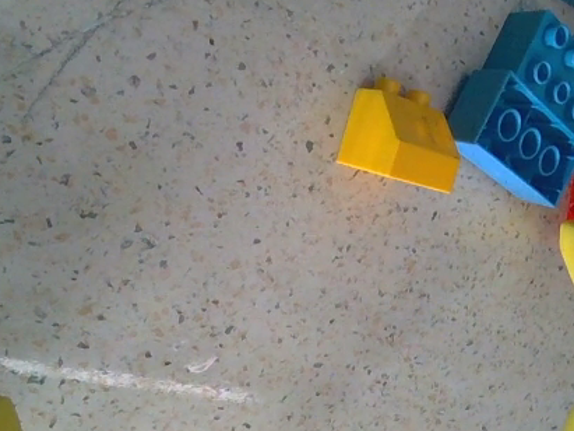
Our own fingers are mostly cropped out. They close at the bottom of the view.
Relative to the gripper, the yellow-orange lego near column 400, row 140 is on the right.
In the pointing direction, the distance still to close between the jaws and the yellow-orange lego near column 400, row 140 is 4.2 inches.
